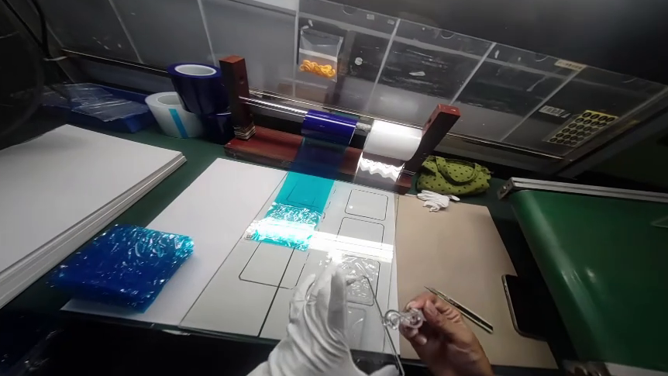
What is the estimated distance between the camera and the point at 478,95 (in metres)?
0.586

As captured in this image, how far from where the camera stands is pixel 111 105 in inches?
29.80

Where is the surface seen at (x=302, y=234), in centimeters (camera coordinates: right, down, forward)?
(-7.2, 14.7, 59.1)

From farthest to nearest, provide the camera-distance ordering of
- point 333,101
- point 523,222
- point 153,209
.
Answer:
1. point 333,101
2. point 153,209
3. point 523,222

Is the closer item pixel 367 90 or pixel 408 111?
pixel 367 90

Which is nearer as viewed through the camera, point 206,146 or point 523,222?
point 523,222

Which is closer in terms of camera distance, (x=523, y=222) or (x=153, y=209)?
(x=523, y=222)

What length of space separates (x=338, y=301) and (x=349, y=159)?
0.510 m

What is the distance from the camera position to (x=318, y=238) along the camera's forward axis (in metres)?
0.589

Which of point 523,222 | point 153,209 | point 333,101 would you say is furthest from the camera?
point 333,101

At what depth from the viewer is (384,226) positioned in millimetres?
643

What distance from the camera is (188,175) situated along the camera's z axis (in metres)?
0.689

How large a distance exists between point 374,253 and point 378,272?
0.052 meters

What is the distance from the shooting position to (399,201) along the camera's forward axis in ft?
2.339

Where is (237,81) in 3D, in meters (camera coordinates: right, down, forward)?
(-0.227, -0.333, 0.570)

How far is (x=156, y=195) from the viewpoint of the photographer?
26.35 inches

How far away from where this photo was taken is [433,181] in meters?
0.723

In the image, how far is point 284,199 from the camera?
664 mm

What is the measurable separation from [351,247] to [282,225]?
178 mm

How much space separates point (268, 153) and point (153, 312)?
0.499 meters

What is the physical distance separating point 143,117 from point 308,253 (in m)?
0.751

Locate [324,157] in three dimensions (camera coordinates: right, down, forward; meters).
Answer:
(-0.026, -0.115, 0.679)

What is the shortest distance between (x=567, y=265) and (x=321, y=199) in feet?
1.790
